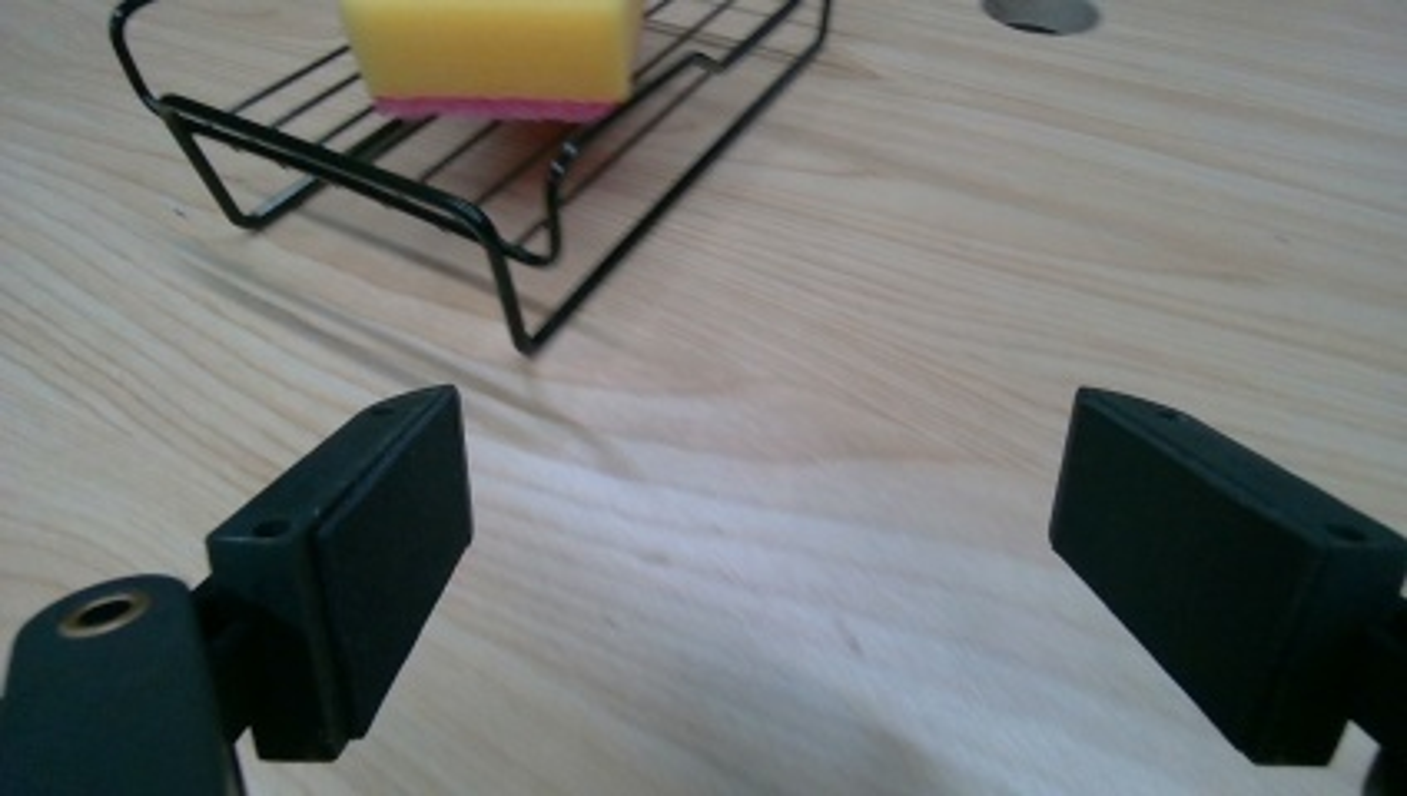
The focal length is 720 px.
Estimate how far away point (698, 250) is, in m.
0.212
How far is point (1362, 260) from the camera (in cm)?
20.7
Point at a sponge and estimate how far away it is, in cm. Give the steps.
Location: (499, 58)
Edges: (360, 61), (632, 61)
Size in pixels = 632 - 360 = 272 px
Physical size ~ 7.0 cm
Distance from the camera = focal length * physical size / size in pixels = 720 * 7.0 / 272 = 18.5 cm
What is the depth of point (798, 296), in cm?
19.9
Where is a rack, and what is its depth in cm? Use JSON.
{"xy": [705, 34], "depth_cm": 30.0}
